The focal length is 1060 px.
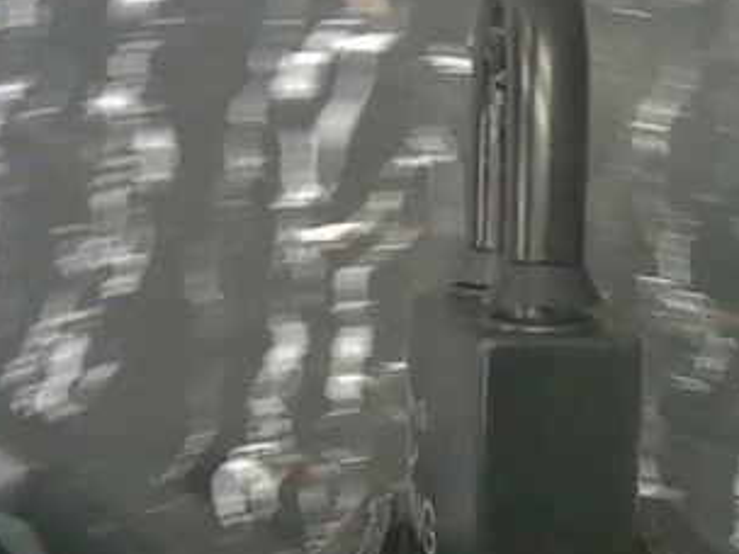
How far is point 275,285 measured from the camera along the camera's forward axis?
0.44 meters

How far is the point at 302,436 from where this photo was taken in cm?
43.0

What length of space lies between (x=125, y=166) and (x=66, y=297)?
72 mm

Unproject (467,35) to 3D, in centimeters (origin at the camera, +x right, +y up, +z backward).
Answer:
(3.7, 8.7, -39.0)

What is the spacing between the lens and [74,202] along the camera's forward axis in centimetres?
52.7

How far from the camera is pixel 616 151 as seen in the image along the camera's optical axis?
35.0cm

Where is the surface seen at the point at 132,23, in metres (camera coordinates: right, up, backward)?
(-0.103, 0.112, -0.507)

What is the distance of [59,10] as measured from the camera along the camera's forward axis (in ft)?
1.77

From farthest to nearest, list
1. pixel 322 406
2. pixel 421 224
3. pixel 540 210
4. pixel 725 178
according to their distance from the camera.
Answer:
pixel 322 406
pixel 421 224
pixel 725 178
pixel 540 210

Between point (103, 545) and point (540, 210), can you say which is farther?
point (103, 545)

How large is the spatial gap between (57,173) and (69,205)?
0.058 feet

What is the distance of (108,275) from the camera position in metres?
0.51

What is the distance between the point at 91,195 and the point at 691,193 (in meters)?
0.30

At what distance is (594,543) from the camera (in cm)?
11.6

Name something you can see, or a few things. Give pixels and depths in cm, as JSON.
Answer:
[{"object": "black padlock", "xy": [526, 499], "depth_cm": 11.3}]

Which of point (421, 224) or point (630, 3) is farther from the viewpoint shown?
point (421, 224)

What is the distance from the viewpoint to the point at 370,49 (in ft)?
1.38

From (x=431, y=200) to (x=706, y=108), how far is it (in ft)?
0.36
